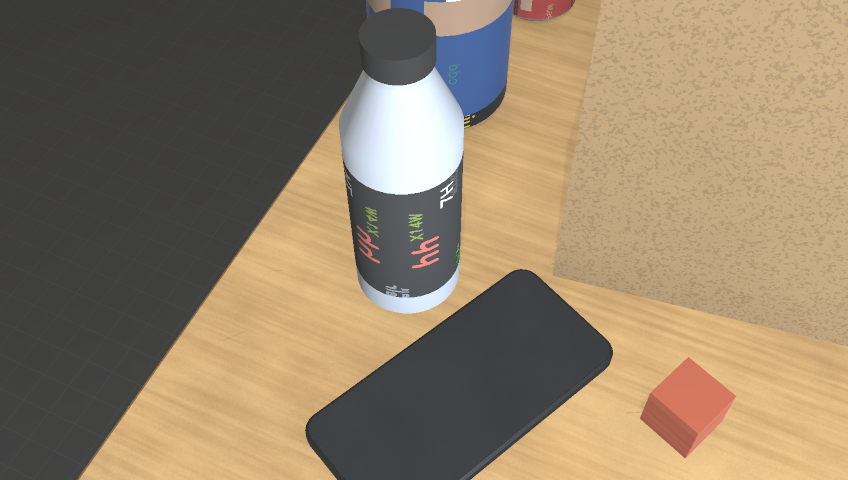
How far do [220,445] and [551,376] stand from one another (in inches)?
6.26

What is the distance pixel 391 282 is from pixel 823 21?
224 millimetres

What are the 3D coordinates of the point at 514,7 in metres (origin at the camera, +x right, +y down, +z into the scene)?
(0.058, -0.149, 0.595)

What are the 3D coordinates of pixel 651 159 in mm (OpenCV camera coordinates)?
(97, -34, 398)

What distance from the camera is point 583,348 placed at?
1.483ft

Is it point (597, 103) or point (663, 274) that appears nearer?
point (597, 103)

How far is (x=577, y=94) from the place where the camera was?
564mm

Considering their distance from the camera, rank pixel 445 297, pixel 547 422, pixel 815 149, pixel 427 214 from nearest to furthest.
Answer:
pixel 815 149, pixel 427 214, pixel 547 422, pixel 445 297

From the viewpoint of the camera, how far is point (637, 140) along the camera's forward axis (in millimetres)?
391

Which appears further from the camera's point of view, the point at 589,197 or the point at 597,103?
the point at 589,197

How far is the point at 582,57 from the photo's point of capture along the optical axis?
583 millimetres

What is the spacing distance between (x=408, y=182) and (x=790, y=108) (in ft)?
0.500

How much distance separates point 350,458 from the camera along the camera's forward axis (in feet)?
1.378

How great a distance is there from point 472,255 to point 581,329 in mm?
73

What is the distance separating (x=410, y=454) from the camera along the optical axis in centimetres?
42.1

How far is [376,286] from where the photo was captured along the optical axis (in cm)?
46.2

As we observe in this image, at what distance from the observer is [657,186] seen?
0.410 m
